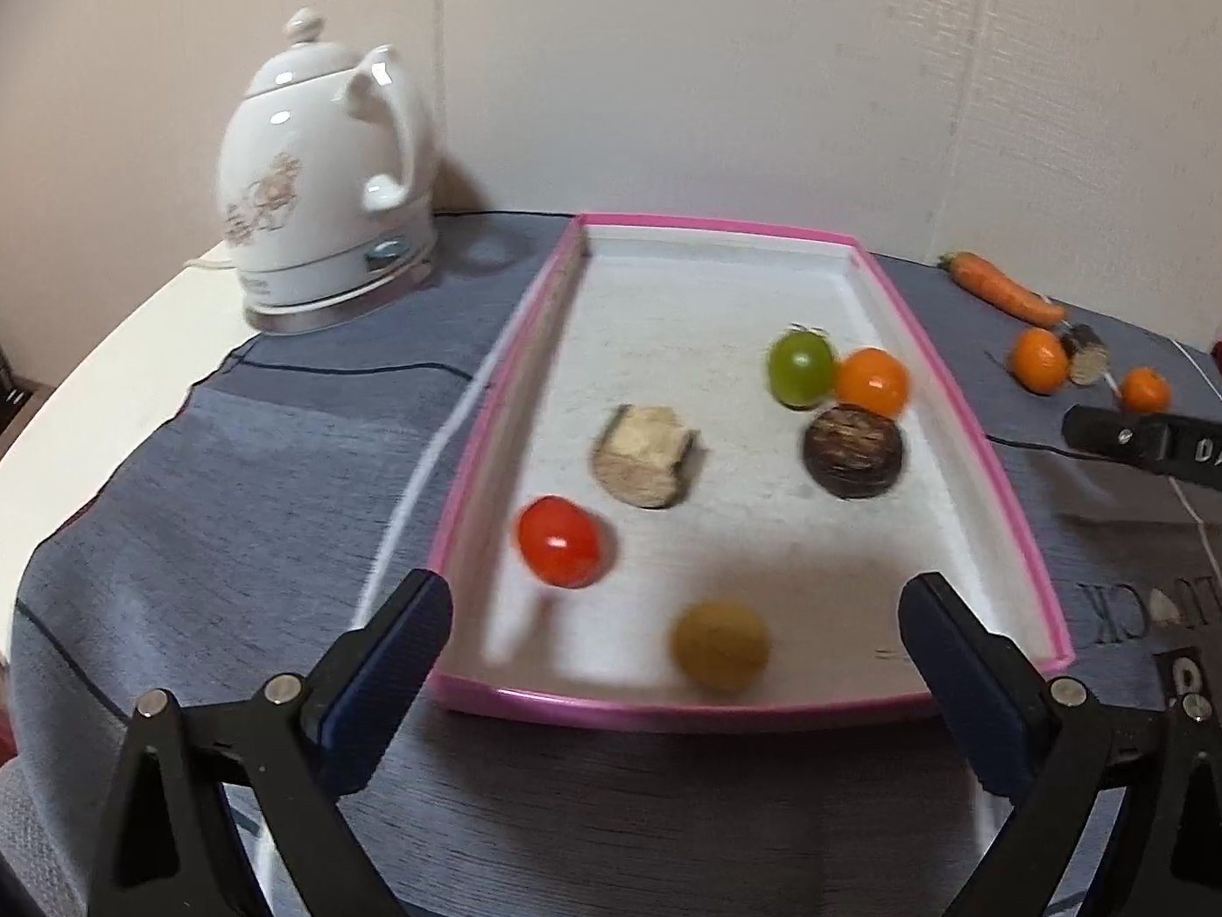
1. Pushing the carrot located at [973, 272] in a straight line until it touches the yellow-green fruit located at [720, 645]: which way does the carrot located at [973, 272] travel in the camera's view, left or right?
left
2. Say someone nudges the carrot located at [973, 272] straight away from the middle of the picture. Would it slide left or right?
right
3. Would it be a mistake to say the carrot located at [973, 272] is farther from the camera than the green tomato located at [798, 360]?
no
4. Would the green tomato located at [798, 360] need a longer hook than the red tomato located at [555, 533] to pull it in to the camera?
yes
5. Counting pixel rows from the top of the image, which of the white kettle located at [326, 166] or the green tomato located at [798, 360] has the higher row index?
the green tomato
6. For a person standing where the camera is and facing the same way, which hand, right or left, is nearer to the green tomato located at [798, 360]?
right
